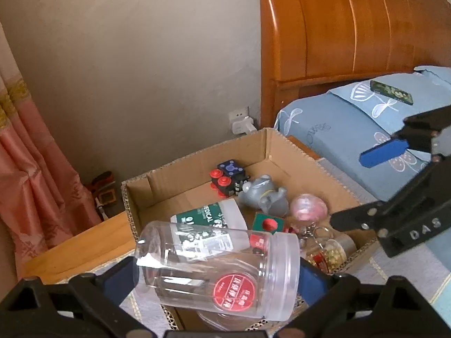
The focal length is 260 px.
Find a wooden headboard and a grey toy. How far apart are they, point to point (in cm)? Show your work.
Wooden headboard: at (334, 26), depth ≈ 65.4 cm
Grey toy: at (259, 193), depth ≈ 33.1 cm
Gap in the image plane ≈ 66.7 cm
Depth gap = 65.4 - 33.1 = 32.3 cm
Distance = √(gap in the image plane² + depth gap²) = √(66.7² + 32.3²) = 74.1 cm
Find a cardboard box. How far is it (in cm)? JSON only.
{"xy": [176, 187], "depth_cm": 38.6}
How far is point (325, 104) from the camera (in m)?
0.751
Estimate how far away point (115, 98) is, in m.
0.737
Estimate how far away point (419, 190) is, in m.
0.125
